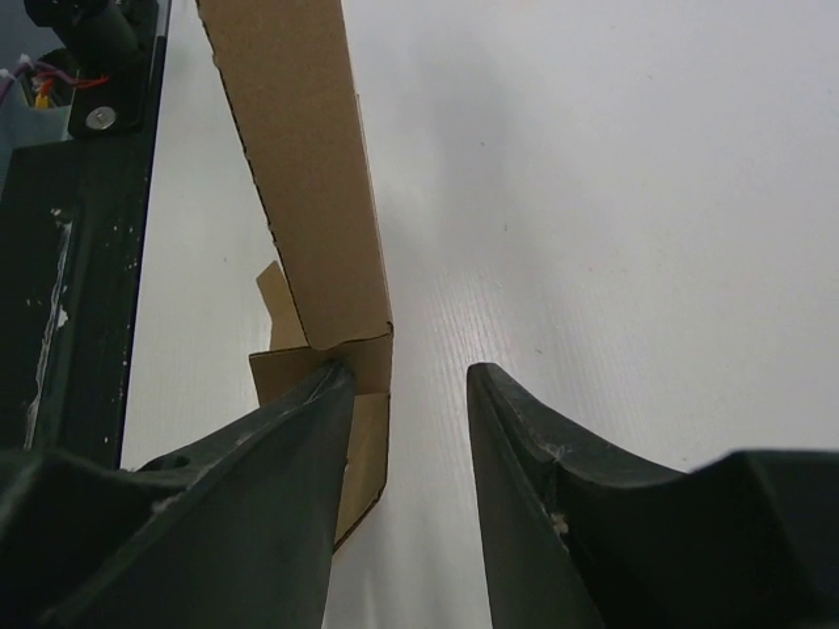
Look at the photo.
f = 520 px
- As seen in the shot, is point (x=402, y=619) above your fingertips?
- No.
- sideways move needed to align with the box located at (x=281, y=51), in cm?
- Left by 2.1 centimeters.
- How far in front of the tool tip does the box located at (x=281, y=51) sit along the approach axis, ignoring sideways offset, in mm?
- 8 millimeters.
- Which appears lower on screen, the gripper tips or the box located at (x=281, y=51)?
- The gripper tips.
